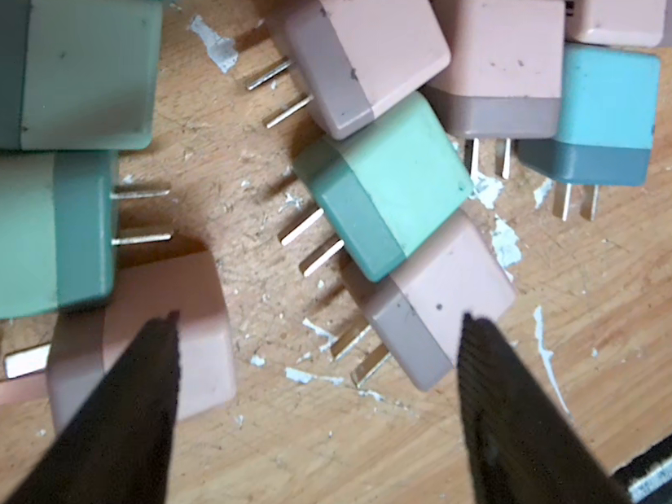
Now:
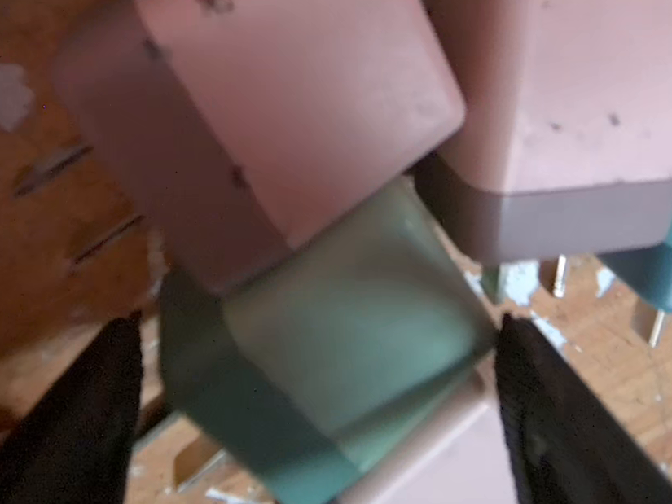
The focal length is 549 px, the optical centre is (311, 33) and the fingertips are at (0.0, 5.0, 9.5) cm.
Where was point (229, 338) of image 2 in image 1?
[343, 161]
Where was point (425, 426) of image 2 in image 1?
[438, 233]
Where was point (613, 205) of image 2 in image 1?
[525, 109]
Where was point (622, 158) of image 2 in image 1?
[527, 84]
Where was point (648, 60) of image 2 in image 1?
[535, 34]
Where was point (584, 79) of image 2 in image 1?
[505, 41]
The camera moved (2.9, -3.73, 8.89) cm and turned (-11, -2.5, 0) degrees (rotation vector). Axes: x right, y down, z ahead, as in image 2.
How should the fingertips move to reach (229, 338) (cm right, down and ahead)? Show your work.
Match in image 1: (343, 161)
Lens distortion: small
Without the rotation = (343, 161) rotated by (11, 2.5, 0) degrees = (366, 54)
Shift in y = 54 - 338 = -284 px
Pixels from centre = 54 - 33 = 21 px
Depth = (focal length * move down - pixels from centre * move ahead) / shift = (549 * (-3.73) - 21 * 8.89) / (-284) = (-2047.77 - 186.69) / (-284) = -2234.46 / (-284) = 7.9 cm
Right of the camera ≈ -1.2 cm
Down from the camera ≈ 4.1 cm
From the fingertips = (right, down, depth) - fingertips = (-1.2, 4.1, 7.9) - (0.0, 5.0, 9.5) = (-1.2, -0.9, -1.6) cm
Is that point where the fingertips would close? maybe
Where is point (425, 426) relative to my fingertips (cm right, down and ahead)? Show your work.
Match in image 1: (438, 233)
Lens distortion: small
Without the rotation = (438, 233) rotated by (11, 2.5, 0) degrees = (457, 122)
Shift in y = 122 - 426 = -304 px
Pixels from centre = 122 - 33 = 89 px
Depth = (focal length * move down - pixels from centre * move ahead) / shift = (549 * (-3.73) - 89 * 8.89) / (-304) = (-2047.77 - 791.21) / (-304) = -2838.98 / (-304) = 9.3 cm
Right of the camera ≈ 1.9 cm
Down from the camera ≈ 6.3 cm
From the fingertips = (right, down, depth) - fingertips = (1.9, 6.3, 9.3) - (0.0, 5.0, 9.5) = (1.9, 1.3, -0.2) cm
Is that point where the fingertips would close? maybe
